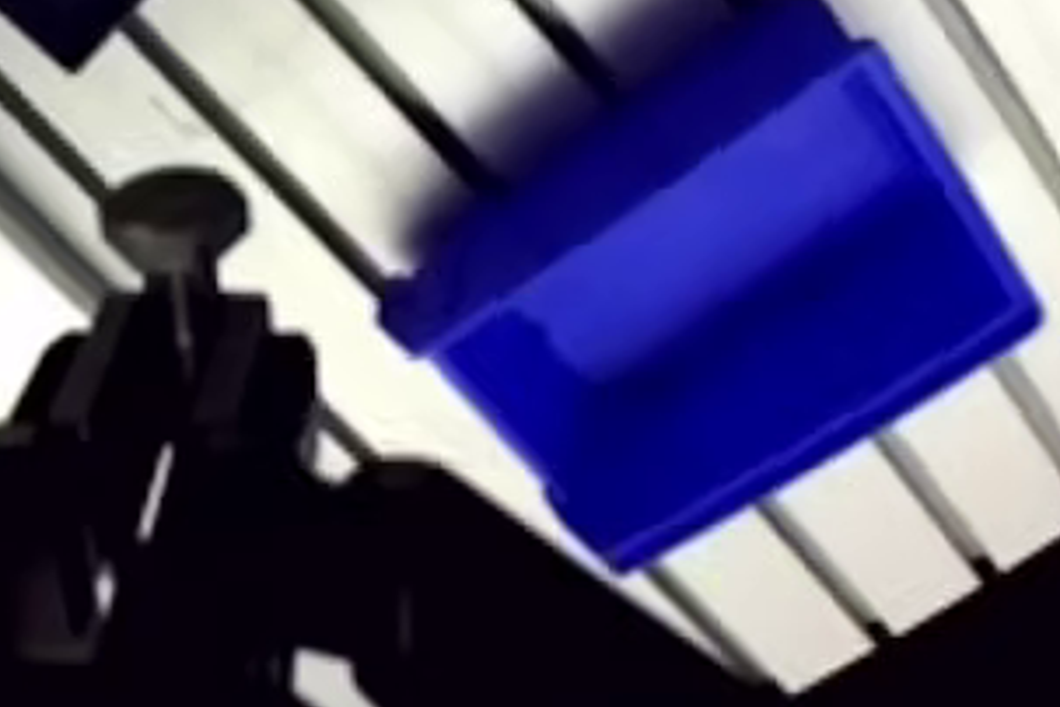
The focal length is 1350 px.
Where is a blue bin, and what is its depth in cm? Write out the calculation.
Position in the image: (739, 281)
Endpoints: (592, 131), (826, 458)
Size in pixels = √((826 - 592)² + (458 - 131)²) = 402 px
True size ≈ 11.9 cm
Depth = focal length · true size / size in pixels = 1350 · 11.9 / 402 = 40.0 cm
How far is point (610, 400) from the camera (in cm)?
44.9
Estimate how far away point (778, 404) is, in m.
0.395
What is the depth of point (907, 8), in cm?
39.0
